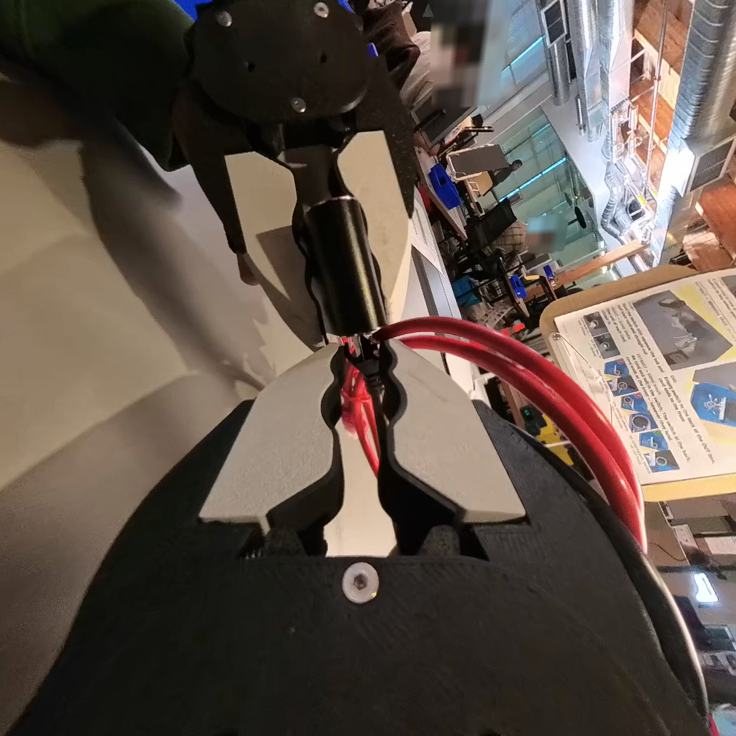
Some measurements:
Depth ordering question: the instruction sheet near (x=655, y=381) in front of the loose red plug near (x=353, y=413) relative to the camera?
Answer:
no
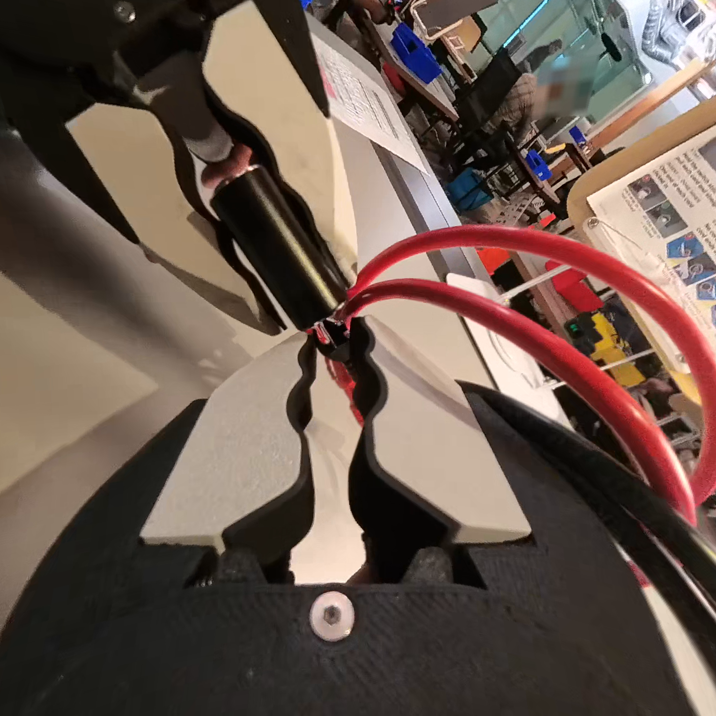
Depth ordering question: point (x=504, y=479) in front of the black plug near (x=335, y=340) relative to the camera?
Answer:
yes
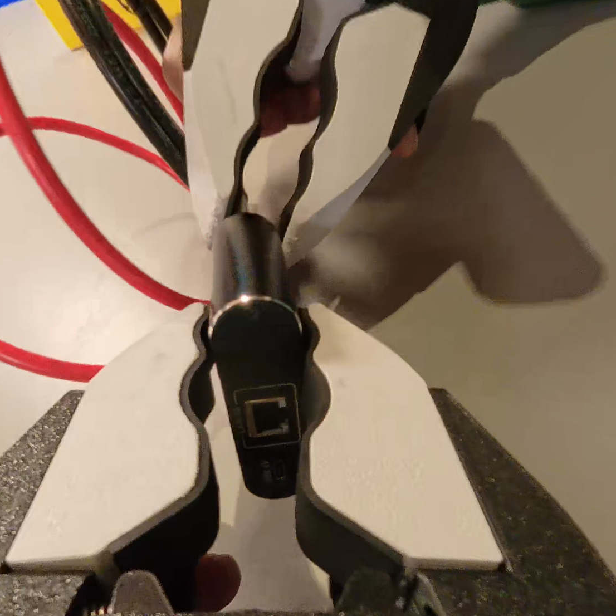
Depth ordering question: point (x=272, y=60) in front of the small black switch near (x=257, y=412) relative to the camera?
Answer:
no
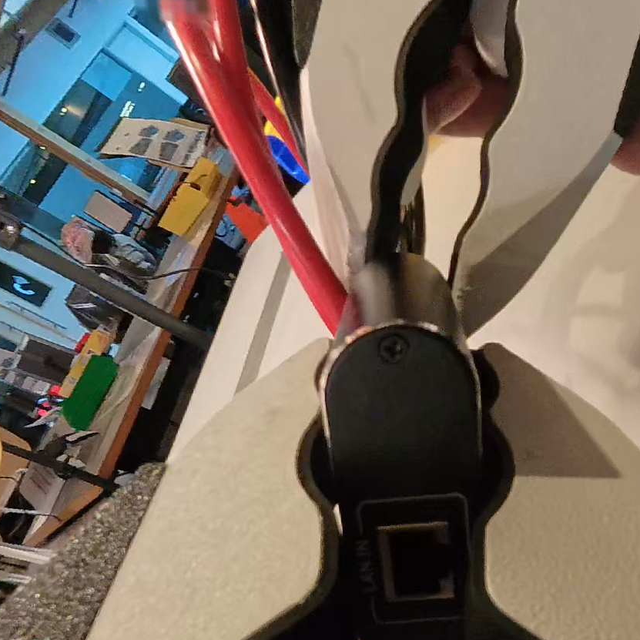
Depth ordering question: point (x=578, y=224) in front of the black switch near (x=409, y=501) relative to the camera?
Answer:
no
